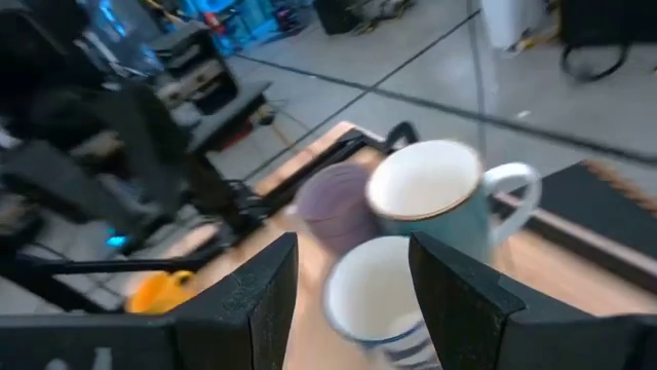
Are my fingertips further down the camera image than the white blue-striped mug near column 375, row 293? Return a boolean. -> false
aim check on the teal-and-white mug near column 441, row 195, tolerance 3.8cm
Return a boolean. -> false
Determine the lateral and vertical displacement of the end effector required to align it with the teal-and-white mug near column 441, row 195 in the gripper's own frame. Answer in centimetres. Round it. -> 8cm right and 4cm down
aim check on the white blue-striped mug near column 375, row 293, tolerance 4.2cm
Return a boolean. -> false
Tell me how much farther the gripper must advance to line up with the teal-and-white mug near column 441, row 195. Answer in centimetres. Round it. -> 14cm
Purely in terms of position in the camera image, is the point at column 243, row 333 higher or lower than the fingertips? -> lower
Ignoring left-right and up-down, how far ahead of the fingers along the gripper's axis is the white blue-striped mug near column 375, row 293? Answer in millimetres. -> 99mm
